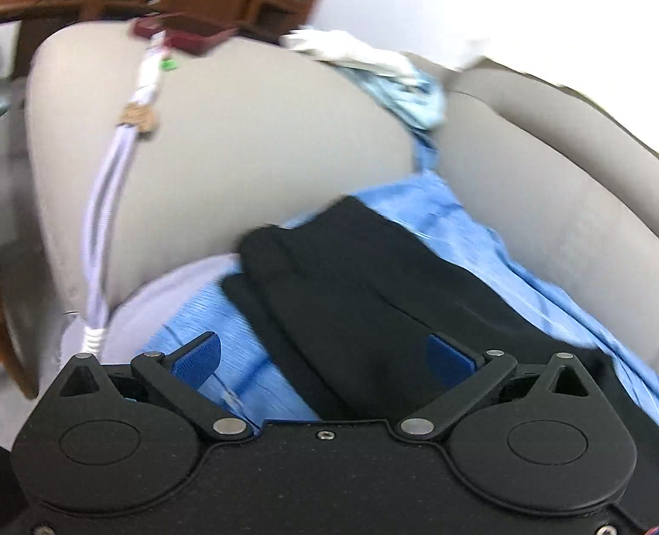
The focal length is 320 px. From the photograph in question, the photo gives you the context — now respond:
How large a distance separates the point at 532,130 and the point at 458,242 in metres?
0.316

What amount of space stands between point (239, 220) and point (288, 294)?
7.9cm

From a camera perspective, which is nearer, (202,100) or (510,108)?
(202,100)

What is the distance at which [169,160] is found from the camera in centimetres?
18.6

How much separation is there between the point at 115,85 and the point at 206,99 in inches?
3.00

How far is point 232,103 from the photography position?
237 mm

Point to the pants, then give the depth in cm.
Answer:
(370,294), 24.0 cm

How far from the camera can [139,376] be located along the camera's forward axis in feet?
0.256

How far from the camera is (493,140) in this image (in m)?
0.514

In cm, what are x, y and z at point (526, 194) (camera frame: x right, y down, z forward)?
(35.3, -12.8, 48.3)

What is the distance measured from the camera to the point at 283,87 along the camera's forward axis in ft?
0.983

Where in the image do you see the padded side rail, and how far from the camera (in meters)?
[241, 149], 0.241 meters

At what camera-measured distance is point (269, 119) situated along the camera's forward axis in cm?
27.0

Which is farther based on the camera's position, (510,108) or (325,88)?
(510,108)

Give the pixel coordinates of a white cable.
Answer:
[104,226]

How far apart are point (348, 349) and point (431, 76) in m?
0.700

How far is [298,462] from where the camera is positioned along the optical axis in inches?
2.03

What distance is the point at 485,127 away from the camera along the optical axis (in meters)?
0.523

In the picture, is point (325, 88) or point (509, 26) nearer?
point (325, 88)

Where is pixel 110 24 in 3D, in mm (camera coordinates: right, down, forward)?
(-213, -234, 184)
